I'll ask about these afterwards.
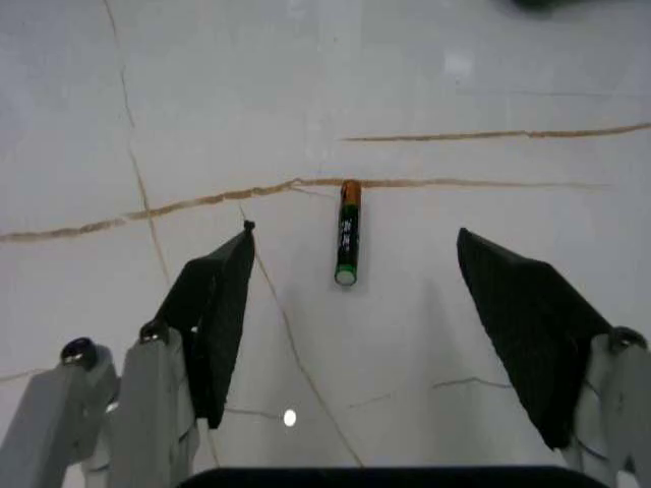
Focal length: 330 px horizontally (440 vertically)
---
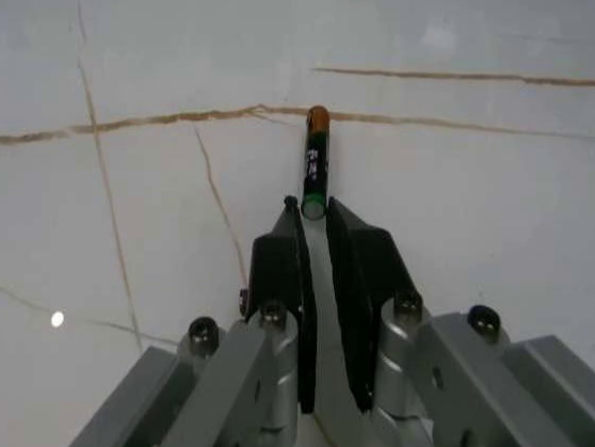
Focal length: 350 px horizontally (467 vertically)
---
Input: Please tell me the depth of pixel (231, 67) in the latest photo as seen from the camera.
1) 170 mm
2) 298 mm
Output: 1
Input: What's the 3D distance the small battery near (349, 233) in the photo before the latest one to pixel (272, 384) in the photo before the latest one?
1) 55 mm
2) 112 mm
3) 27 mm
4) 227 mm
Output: 1
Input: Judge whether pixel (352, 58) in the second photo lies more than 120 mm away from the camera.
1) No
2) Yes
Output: 2
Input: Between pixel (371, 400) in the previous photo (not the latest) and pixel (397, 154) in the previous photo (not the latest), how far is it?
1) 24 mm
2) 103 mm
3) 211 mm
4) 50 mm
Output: 2
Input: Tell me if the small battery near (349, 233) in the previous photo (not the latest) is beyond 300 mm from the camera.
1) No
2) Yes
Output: 1
